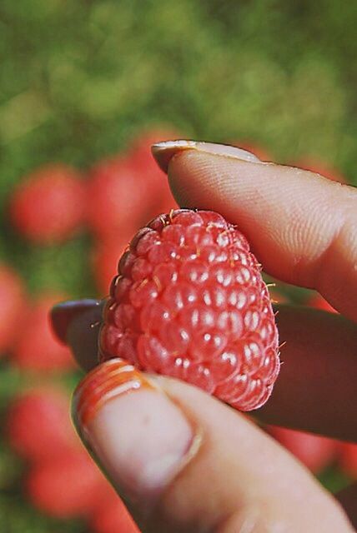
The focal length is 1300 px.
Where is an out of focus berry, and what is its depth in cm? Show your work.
Location: (48, 204)
Edge pixels: (26, 237), (73, 169)
Size in the image = sqrt((73 - 26)^2 + (237 - 169)^2) = 83 px
Physical size ≈ 1.8 cm
Depth = focal length * physical size / size in the image = 1300 * 1.8 / 83 = 28.2 cm
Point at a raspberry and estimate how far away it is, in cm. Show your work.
Location: (194, 308)
Edge pixels: (141, 230), (261, 405)
Size in the image = sqrt((261 - 141)^2 + (405 - 230)^2) = 212 px
Physical size ≈ 2.7 cm
Depth = focal length * physical size / size in the image = 1300 * 2.7 / 212 = 16.6 cm
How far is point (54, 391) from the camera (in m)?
0.277
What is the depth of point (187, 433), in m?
0.155
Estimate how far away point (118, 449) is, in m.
0.154
